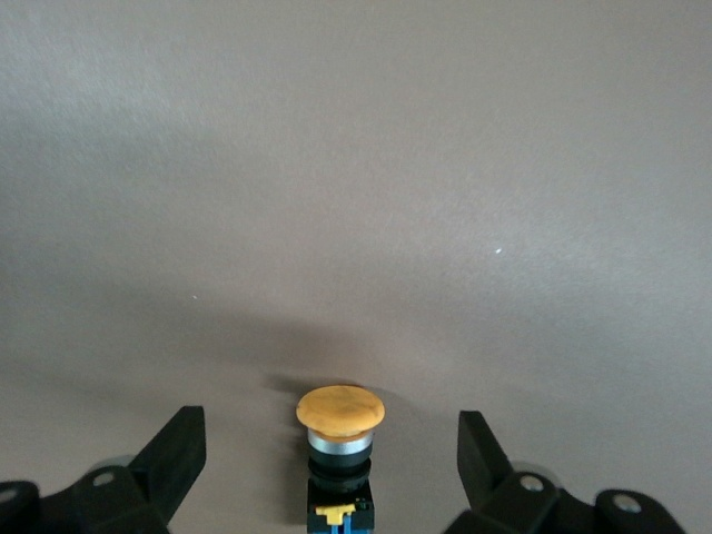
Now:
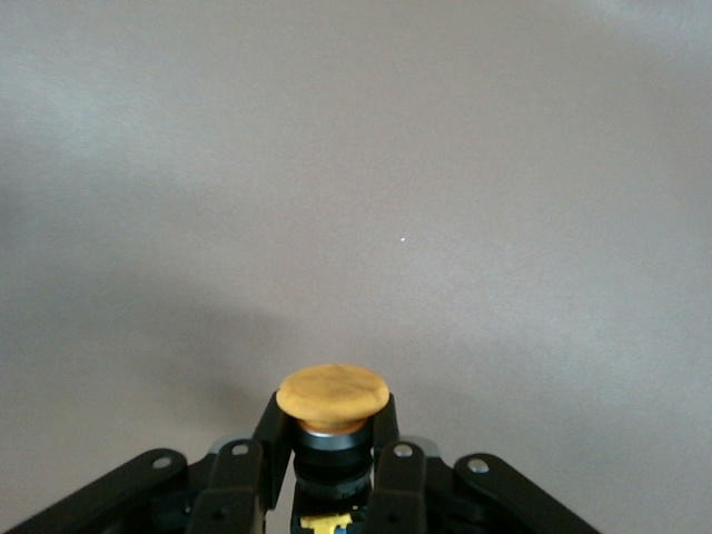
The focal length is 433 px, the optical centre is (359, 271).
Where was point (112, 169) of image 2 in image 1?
[120, 198]
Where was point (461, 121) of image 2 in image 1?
[569, 88]
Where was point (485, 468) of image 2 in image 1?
on the gripper
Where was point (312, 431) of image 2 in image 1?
moved
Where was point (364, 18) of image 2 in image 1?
out of view
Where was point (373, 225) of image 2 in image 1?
[460, 237]
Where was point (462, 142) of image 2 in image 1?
[570, 117]
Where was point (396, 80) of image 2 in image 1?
[482, 39]
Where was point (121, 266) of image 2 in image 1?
[149, 320]
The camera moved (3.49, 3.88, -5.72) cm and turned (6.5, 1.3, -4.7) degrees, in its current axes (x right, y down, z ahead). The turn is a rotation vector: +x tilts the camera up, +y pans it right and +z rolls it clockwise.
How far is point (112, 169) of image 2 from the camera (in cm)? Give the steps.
Same point in image 1: (120, 198)
Lens distortion: small
With the camera's turn undone = (120, 198) rotated by (-6.5, -1.3, 4.7) degrees = (116, 228)
Parallax in y = 228 − 169 = 59 px
Pixels from centre = 228 − 271 = -43 px
Depth = (focal length × move down − pixels from centre × move ahead) ÷ parallax = (433 × 3.88 − (-43) × (-5.72)) ÷ 59 = (1680.04 − 245.96) ÷ 59 = 1434.08 ÷ 59 = 24.3 cm
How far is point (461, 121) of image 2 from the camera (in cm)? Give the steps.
Same point in image 1: (569, 88)
Lens distortion: small
With the camera's turn undone = (569, 88) rotated by (-6.5, -1.3, 4.7) degrees = (561, 161)
Parallax in x = 561 − 461 = 100 px
Pixels from centre = 561 − 359 = 202 px
Depth = (focal length × move right − pixels from centre × move ahead) ÷ parallax = (433 × 3.49 − 202 × (-5.72)) ÷ 100 = (1511.17 − (-1155.44)) ÷ 100 = 2666.61 ÷ 100 = 26.7 cm
